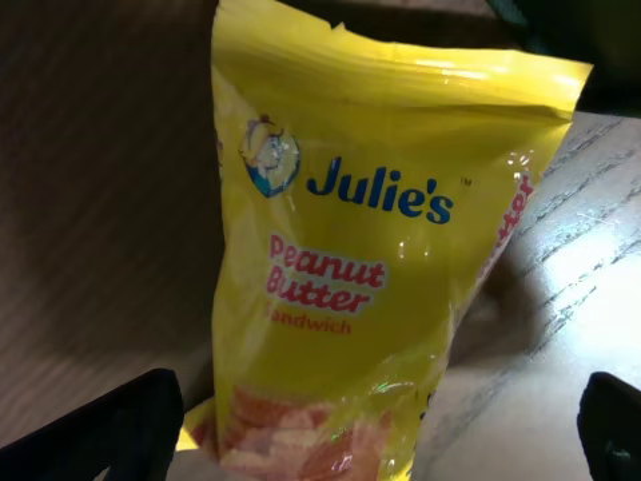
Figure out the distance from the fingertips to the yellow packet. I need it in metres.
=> 0.056 m
